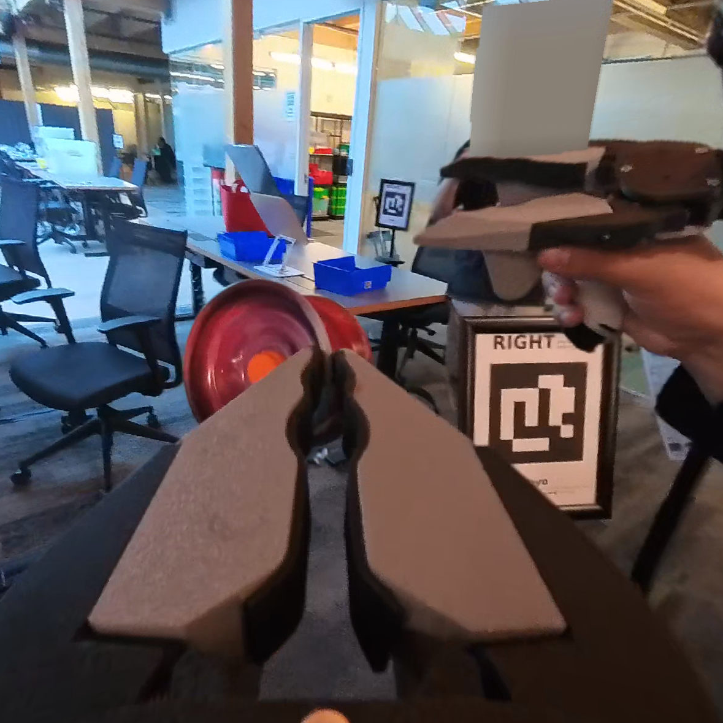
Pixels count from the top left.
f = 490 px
Operator: i need the depth for the red yoyo at [252, 358]
Measure in metres.
Robot: around 0.16 meters
Operator: Tell me the distance from the camera to the black office chair at [118, 351]. Measure in metres.
Robot: around 2.11 meters
Operator: Is the surface at [716, 39] nearer the camera than the framed marker sign at [539, 409], or is it the reverse?
Robot: the surface at [716, 39]
Operator: Need the camera-distance difference: the surface at [263, 176] minus the surface at [504, 605]. Measure in metres.
Robot: around 2.03 meters
Operator: For my depth test, please say which of the surface at [196, 451] and the surface at [7, 178] is the farther object.
Robot: the surface at [7, 178]
Operator: Camera-wise, the surface at [295, 200] or the surface at [674, 20], which is closer?
Robot: the surface at [295, 200]
Operator: How far apart, point to point, are the framed marker sign at [539, 409] and the black office chair at [118, 351], in metres?
Robot: around 1.91 meters
